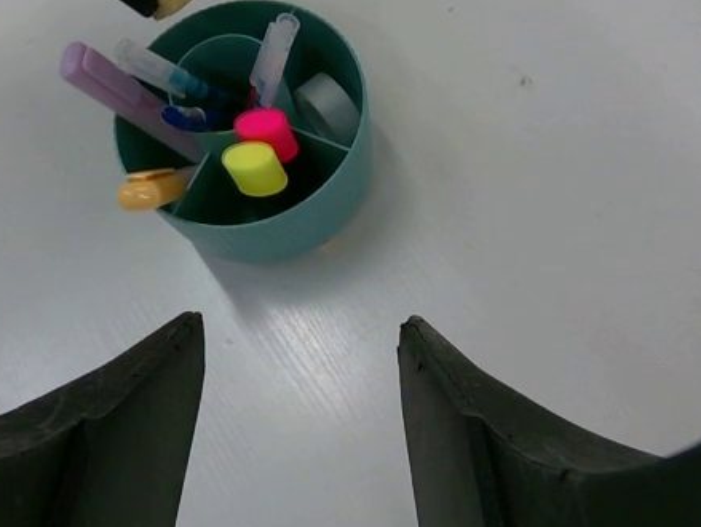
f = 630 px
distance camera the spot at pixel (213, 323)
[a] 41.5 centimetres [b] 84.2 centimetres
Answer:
a
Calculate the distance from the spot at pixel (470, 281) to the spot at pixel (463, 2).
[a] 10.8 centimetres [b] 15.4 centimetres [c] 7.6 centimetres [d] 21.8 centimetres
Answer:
d
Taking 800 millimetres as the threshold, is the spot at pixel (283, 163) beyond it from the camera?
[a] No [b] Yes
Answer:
a
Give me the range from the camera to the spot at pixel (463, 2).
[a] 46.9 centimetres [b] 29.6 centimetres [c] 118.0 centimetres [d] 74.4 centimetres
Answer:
a
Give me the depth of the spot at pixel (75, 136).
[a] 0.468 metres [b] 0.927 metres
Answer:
a
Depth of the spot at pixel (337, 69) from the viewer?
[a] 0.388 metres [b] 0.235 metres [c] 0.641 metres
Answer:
a
